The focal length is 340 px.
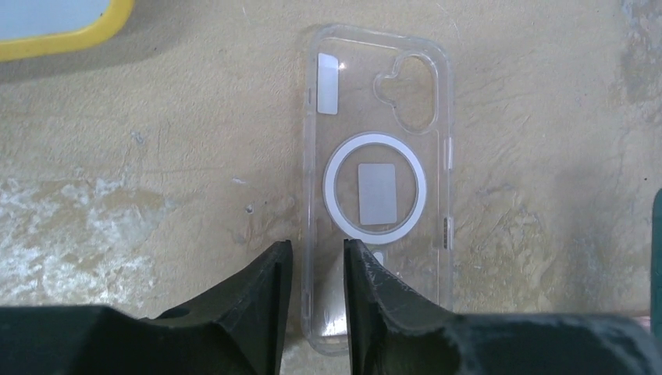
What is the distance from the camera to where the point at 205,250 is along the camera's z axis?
0.14 meters

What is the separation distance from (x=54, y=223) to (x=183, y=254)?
47 mm

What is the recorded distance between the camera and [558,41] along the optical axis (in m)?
0.21

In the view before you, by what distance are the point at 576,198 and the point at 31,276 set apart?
28.0 cm

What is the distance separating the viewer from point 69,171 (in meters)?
0.13

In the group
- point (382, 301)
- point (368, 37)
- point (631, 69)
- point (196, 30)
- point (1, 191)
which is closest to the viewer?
point (382, 301)

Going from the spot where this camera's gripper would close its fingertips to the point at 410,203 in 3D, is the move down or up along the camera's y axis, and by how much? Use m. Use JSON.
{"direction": "up", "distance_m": 0.018}

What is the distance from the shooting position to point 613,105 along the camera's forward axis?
228mm

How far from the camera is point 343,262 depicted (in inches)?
6.01

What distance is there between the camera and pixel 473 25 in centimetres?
19.3

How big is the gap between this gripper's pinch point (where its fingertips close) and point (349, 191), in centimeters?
3.1

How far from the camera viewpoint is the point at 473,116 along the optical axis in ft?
0.62

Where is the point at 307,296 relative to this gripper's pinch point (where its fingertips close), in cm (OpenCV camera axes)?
(-0.5, 2.3, 0.5)

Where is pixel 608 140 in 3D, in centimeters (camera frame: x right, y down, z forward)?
(18.4, -3.4, 22.4)

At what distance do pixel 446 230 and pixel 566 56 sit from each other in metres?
0.15

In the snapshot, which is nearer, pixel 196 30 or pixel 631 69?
pixel 196 30

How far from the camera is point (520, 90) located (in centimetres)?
20.2

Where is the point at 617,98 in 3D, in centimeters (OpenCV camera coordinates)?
(19.4, -6.3, 22.9)

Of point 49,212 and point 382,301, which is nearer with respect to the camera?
point 382,301

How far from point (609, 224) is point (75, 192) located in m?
0.30

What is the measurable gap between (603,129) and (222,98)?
0.24 meters

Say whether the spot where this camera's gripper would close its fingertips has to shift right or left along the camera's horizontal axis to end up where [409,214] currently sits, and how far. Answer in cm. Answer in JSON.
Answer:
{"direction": "right", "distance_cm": 4.5}

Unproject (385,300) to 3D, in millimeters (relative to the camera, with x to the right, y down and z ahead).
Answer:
(12, 26, 80)

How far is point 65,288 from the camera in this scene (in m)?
0.12

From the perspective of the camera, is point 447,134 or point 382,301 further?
point 447,134

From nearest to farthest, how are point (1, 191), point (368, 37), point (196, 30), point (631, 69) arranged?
point (1, 191)
point (196, 30)
point (368, 37)
point (631, 69)

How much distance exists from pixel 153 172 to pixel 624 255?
0.28 metres
